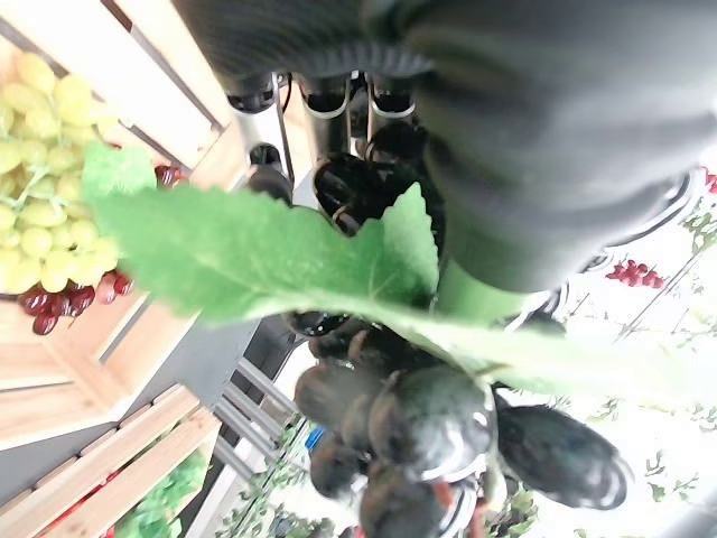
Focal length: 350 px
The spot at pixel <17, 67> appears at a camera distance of 25.4 cm.
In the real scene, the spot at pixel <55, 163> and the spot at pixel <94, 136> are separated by 3.9 cm, point to point.
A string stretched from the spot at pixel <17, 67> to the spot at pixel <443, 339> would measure 36.8 cm.
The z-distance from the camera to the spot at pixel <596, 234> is 6.1 cm.
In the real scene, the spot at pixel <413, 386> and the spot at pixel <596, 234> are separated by 4.9 cm, point to point.
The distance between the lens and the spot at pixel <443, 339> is 8.5 cm.
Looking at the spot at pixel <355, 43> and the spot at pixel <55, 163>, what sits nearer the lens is the spot at pixel <355, 43>.
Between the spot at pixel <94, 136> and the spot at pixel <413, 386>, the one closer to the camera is the spot at pixel <413, 386>.
